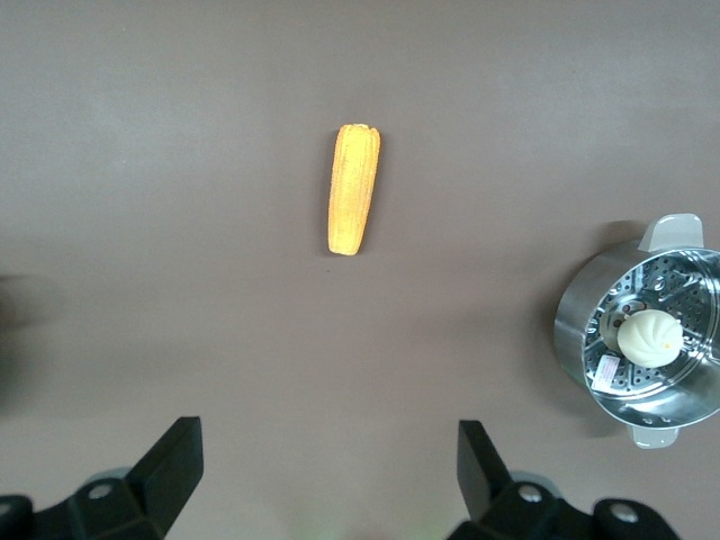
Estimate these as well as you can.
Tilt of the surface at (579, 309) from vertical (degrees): 1 deg
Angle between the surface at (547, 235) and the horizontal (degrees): 0 deg
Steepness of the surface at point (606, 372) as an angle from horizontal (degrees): 5 deg
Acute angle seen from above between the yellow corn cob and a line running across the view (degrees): 81 deg
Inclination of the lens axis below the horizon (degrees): 77 deg
